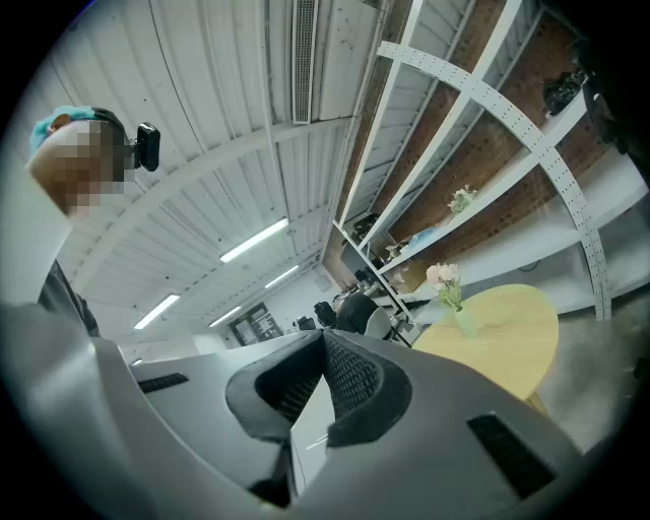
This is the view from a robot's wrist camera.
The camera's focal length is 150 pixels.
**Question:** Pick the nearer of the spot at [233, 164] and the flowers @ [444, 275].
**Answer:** flowers @ [444, 275]

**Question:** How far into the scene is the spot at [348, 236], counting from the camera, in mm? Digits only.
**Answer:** 2180

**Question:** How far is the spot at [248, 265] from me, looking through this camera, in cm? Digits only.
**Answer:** 357

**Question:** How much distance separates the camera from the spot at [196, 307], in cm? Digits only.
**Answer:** 337

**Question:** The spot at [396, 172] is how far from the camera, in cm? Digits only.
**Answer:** 159

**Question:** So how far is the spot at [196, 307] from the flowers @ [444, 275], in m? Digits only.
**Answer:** 5.05

